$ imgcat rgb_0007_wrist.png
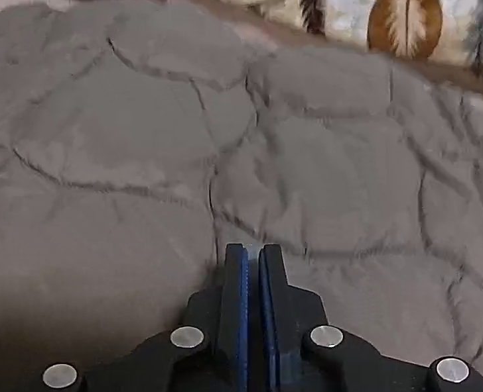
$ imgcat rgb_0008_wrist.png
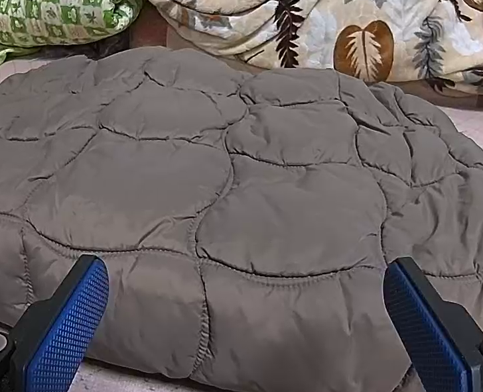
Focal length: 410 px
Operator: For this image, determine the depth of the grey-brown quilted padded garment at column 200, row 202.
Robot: 22.2 centimetres
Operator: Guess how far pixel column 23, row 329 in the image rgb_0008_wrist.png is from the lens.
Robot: 8.1 centimetres
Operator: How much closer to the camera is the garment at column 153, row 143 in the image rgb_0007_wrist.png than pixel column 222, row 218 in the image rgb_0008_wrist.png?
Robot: 4.2 centimetres
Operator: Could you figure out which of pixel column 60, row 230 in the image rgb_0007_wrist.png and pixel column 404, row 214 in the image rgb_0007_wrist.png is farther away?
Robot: pixel column 404, row 214 in the image rgb_0007_wrist.png
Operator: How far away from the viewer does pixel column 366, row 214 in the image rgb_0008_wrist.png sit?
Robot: 22.3 centimetres
